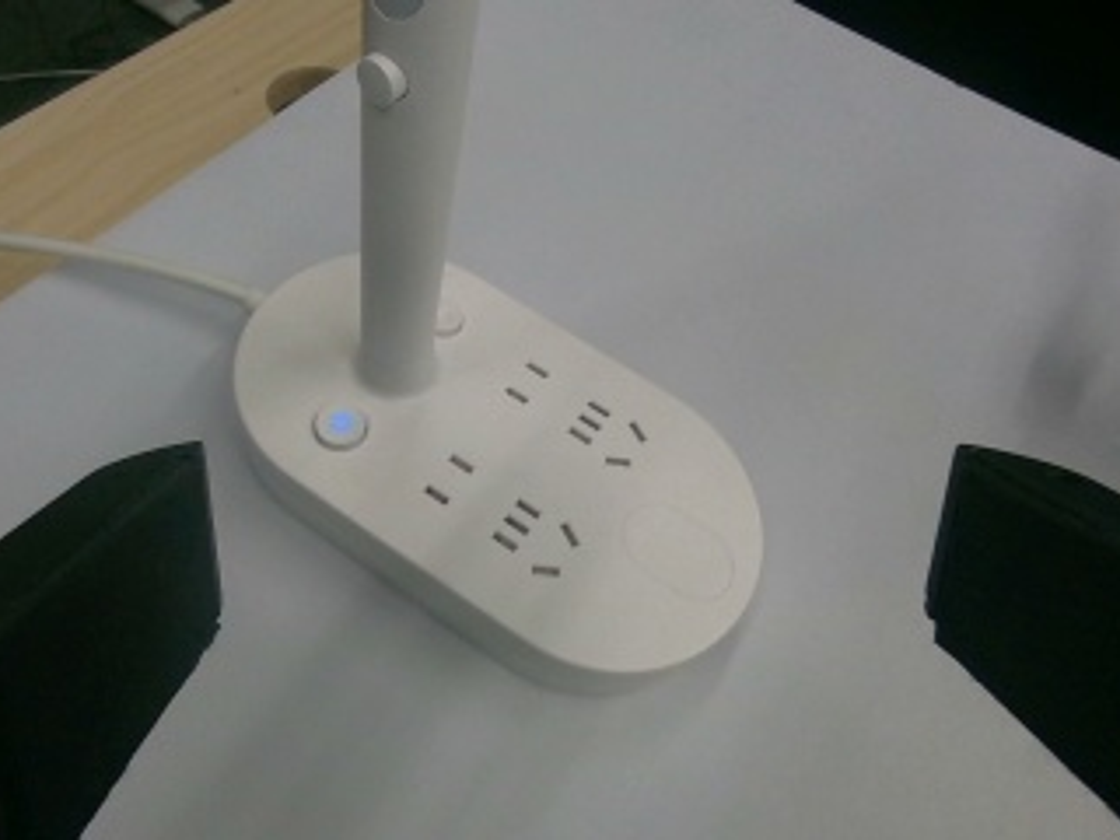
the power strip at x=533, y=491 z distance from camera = 0.229 m
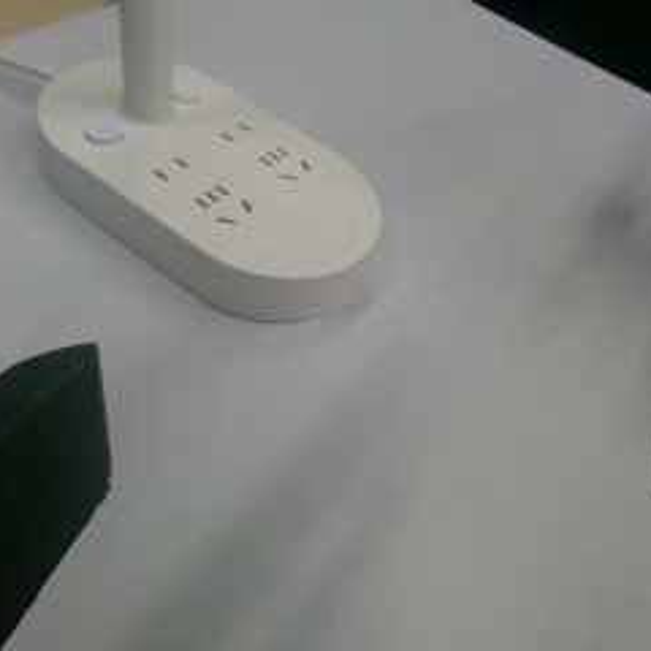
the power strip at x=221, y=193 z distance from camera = 0.261 m
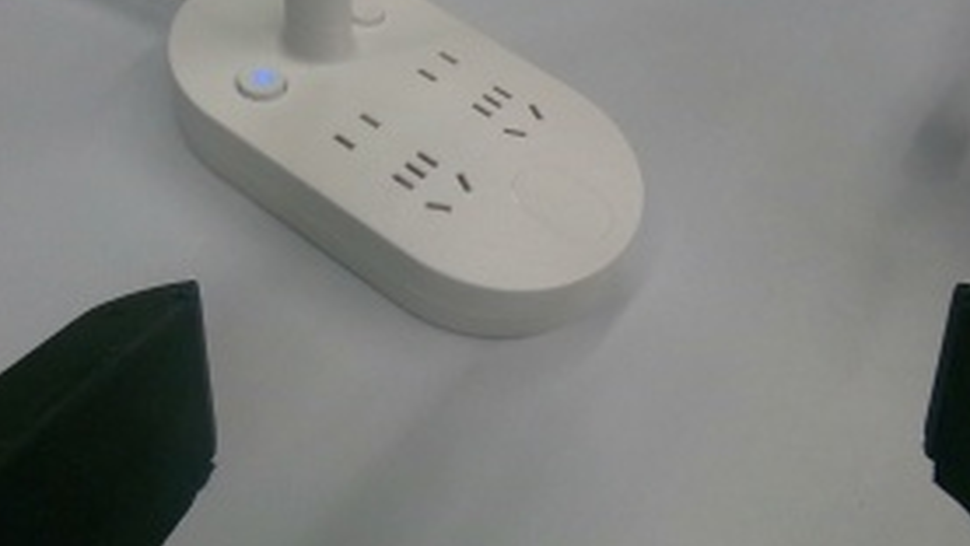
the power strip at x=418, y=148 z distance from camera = 0.250 m
